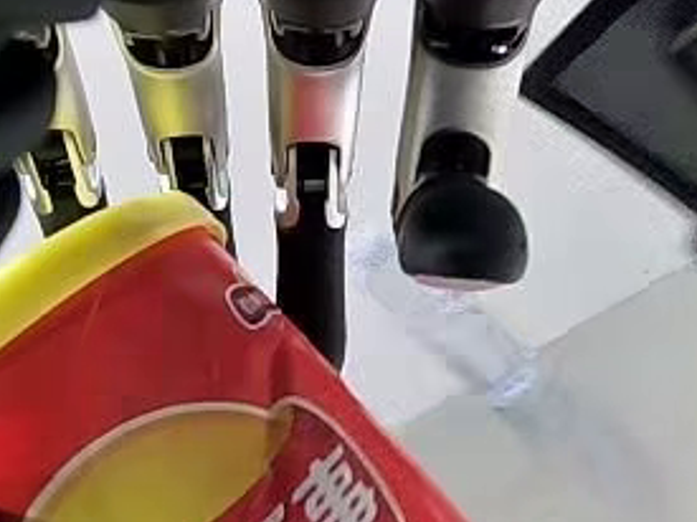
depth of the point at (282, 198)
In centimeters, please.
16.3

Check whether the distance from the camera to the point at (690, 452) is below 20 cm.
no

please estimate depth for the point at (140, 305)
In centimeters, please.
10.6

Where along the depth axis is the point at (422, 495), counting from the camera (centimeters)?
10.6

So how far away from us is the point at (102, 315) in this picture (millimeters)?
105

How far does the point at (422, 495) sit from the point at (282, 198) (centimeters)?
7.5

